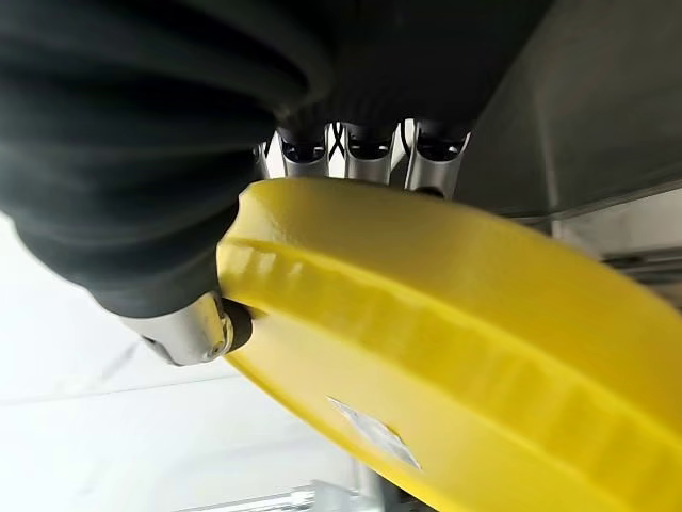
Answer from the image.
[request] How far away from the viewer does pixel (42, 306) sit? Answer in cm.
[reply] The depth is 45.9 cm.
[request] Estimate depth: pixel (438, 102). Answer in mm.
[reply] Depth: 82 mm.
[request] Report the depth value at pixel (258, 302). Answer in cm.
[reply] It's roughly 9.4 cm from the lens.
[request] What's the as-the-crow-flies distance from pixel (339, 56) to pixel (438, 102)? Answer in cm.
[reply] Approximately 3.2 cm.
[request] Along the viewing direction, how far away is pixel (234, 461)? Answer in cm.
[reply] I'd estimate 48.4 cm.
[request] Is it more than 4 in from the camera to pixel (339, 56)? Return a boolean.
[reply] False
